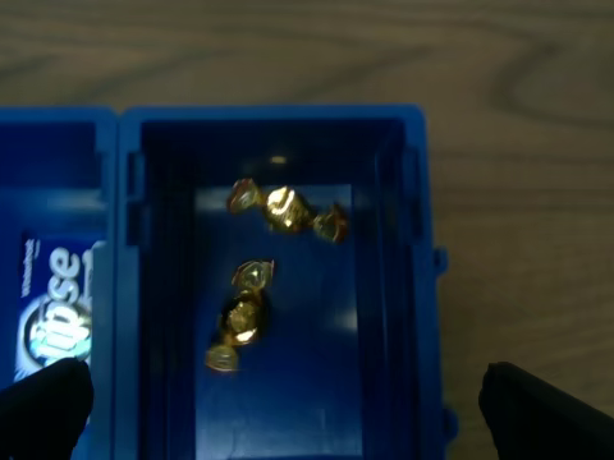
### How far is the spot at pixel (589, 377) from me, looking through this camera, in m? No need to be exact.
About 0.22 metres

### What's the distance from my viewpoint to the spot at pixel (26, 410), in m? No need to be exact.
About 0.07 metres

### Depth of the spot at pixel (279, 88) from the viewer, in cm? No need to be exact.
About 23 centimetres

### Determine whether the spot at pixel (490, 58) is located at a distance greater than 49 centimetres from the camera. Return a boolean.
False

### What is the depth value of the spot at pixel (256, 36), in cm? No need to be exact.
About 23 centimetres

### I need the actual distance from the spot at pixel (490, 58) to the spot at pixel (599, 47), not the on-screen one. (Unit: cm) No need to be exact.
About 7 centimetres

